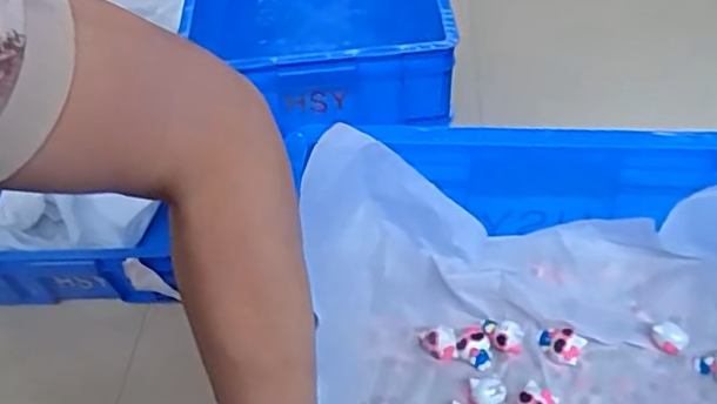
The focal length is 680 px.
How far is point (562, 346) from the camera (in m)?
0.501
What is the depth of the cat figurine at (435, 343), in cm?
52.1
